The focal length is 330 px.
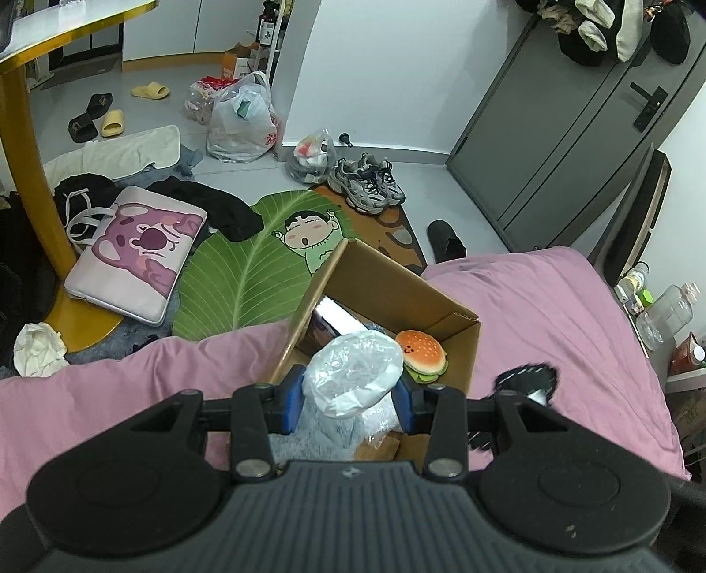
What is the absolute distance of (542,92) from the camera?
1.02 m

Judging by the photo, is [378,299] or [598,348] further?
[598,348]

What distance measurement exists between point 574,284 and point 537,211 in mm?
830

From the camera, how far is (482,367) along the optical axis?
385mm

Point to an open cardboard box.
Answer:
[459, 349]

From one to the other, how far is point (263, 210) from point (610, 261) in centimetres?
107.7

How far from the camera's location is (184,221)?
0.81 meters

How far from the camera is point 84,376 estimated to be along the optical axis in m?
0.23

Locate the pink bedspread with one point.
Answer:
[551,318]

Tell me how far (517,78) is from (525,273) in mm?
1187

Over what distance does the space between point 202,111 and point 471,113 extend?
123.8cm

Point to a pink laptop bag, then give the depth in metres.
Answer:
[137, 250], 0.694 metres

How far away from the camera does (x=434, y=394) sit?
0.10 metres

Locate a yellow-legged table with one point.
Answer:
(26, 145)

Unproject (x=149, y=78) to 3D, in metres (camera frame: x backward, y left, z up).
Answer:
(-1.315, 1.157, 1.256)

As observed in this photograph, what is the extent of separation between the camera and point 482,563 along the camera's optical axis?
35 mm

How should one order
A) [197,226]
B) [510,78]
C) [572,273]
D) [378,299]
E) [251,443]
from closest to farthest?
1. [251,443]
2. [378,299]
3. [572,273]
4. [197,226]
5. [510,78]

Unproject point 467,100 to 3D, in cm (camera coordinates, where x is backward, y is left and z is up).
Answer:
(-126.5, -54.3, 91.3)

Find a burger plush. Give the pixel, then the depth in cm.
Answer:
(421, 352), 30.8 cm

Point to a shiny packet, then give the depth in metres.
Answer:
(334, 318), 0.251 metres

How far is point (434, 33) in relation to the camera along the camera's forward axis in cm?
91.2

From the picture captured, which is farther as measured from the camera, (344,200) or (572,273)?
(344,200)

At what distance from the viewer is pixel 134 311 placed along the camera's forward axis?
25.18 inches
